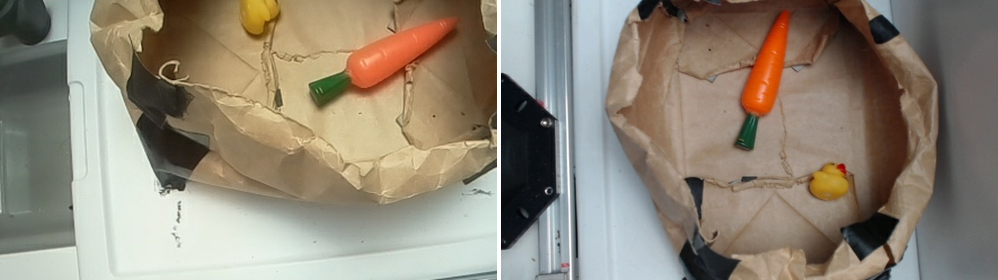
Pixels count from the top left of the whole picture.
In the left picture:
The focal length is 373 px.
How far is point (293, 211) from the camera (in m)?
0.28
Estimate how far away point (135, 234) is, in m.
0.29
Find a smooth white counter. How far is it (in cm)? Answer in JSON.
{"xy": [300, 240], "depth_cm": 28.3}
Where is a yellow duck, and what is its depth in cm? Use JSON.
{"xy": [259, 9], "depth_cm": 27.5}
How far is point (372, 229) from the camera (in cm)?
28.2
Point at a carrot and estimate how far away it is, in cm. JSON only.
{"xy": [396, 55], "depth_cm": 27.5}
